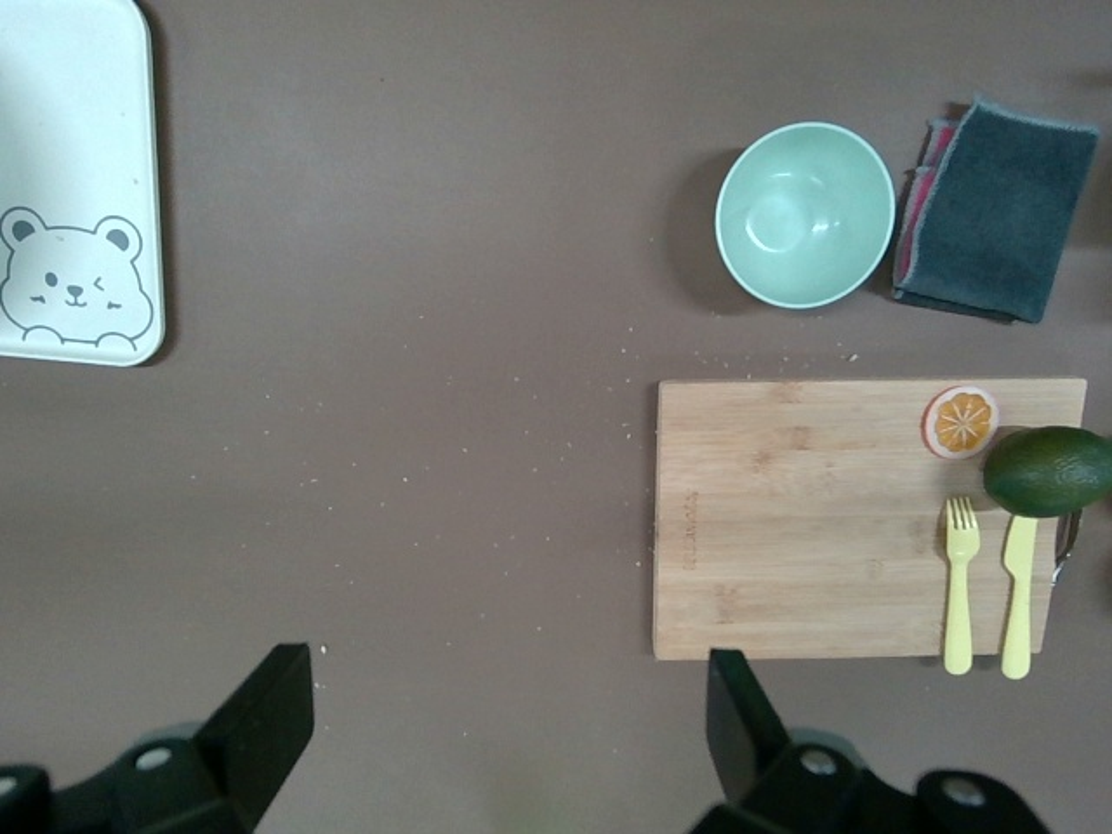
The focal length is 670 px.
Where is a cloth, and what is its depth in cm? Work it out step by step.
Position in the image: (998, 183)
Edges: (966, 314), (1016, 113)
Apparent size = sqrt((1016 - 966)**2 + (314 - 113)**2) = 207 px
Actual size ~ 14.1 cm
Distance from the camera = focal length * actual size / apparent size = 670 * 14.1 / 207 = 45.6 cm
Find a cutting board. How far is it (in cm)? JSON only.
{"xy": [801, 490], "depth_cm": 52.9}
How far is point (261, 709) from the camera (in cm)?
12.4
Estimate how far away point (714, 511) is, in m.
0.535
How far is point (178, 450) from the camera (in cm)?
54.1
